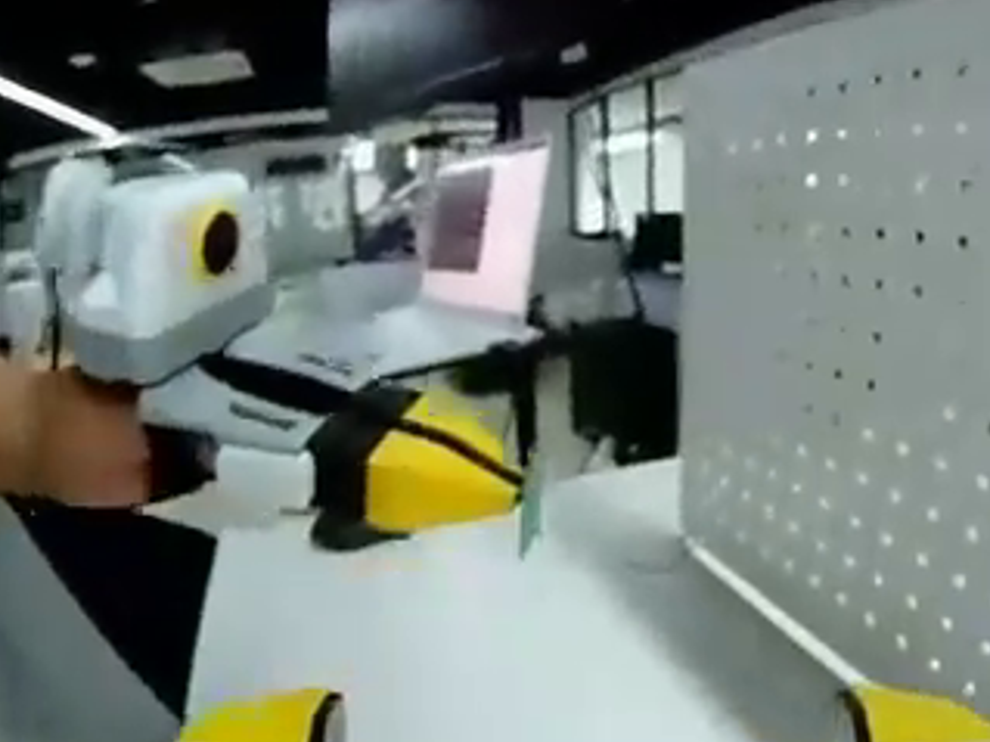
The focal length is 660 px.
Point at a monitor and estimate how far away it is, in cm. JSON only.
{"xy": [485, 212], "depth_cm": 87.9}
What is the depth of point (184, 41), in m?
3.755
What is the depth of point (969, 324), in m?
0.254
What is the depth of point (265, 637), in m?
0.387
